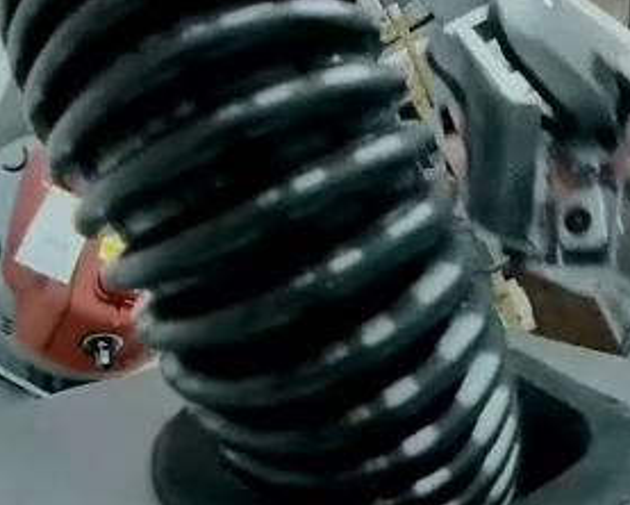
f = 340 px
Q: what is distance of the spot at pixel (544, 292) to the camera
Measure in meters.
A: Estimated at 1.205 metres.
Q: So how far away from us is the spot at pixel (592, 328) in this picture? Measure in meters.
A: Estimated at 1.058 metres.
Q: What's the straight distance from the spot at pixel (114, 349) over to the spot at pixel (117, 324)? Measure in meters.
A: The distance is about 0.034 metres.
